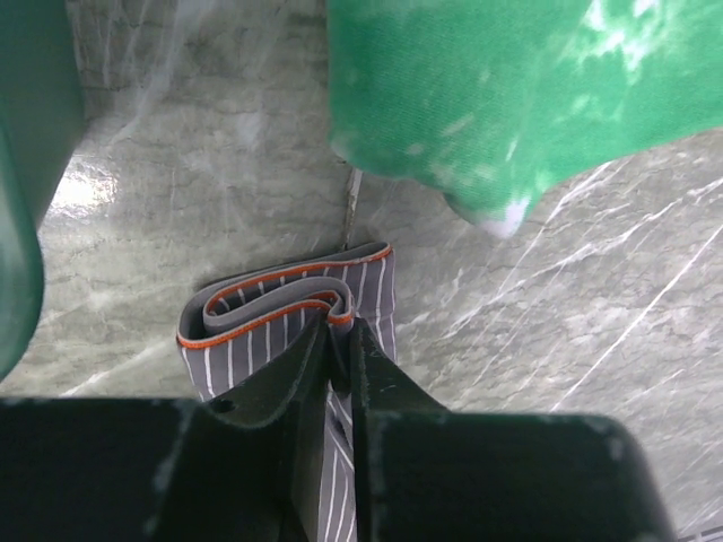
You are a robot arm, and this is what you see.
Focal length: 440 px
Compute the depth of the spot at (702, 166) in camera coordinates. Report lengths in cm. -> It's 20.2 centimetres away.
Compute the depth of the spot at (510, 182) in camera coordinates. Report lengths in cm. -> It's 11.8 centimetres away.
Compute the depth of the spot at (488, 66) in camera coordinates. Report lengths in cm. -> It's 10.3 centimetres away.
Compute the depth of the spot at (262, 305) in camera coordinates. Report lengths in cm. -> It's 15.0 centimetres away.
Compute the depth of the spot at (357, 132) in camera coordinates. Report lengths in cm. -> It's 11.4 centimetres away.
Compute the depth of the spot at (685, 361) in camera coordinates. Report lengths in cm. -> It's 28.8 centimetres away.
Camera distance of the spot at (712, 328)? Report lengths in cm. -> 27.7 centimetres or so.
